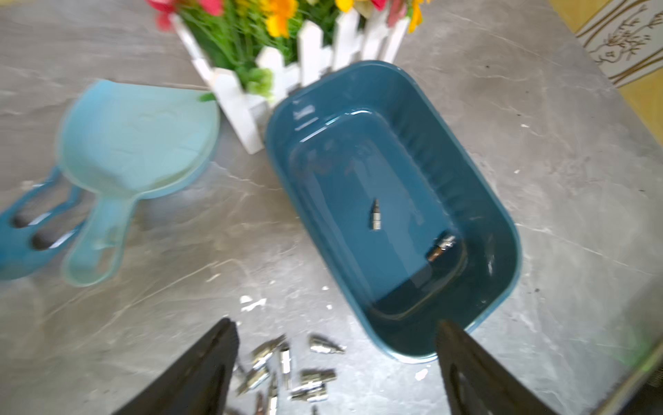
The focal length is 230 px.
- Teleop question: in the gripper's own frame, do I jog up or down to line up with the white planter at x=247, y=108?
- You'd move up.
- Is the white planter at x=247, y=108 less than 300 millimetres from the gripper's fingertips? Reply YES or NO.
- YES
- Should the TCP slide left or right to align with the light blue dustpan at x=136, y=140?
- I'm going with left.
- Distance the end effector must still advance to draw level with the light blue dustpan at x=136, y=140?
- About 0.194 metres along the axis.
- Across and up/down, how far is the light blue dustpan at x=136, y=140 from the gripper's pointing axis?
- Shift 0.217 metres left and 0.029 metres up.
